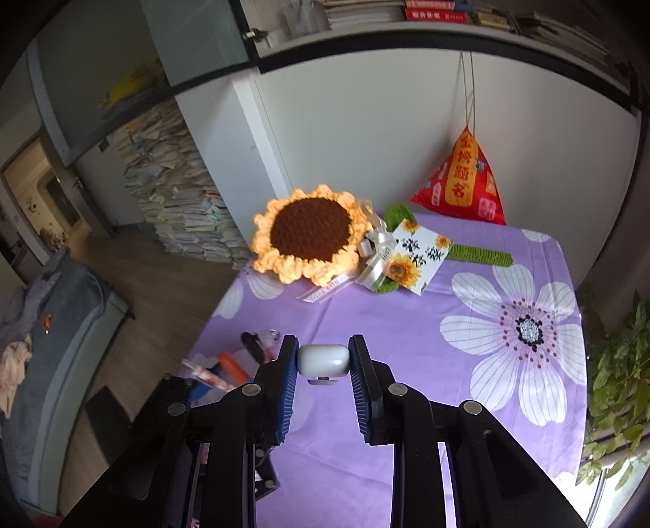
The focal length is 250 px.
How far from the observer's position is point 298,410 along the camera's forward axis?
0.863 feet

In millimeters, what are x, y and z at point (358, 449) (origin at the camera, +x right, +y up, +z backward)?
(38, -183, -219)

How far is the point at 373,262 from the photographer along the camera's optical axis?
31.7cm

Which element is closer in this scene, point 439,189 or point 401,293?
point 401,293

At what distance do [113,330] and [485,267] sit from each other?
1.64 metres

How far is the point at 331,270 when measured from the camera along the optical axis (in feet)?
1.15

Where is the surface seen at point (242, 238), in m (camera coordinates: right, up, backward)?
(-0.359, 0.173, -1.065)

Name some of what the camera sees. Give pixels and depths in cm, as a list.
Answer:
- crochet sunflower (309, 240): 35.7 cm
- white correction tape (324, 360): 10.4 cm
- red pyramid pouch (463, 183): 40.7 cm

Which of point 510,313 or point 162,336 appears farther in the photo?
point 162,336

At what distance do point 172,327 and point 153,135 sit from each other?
920 millimetres

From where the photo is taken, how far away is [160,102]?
0.960ft

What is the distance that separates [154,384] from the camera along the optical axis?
886 millimetres

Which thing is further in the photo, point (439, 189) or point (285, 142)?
point (285, 142)

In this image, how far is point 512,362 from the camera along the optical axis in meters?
0.23

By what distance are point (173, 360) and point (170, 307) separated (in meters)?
0.35

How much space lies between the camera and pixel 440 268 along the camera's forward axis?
1.136ft

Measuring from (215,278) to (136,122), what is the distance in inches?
36.18

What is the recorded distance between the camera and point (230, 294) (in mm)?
410
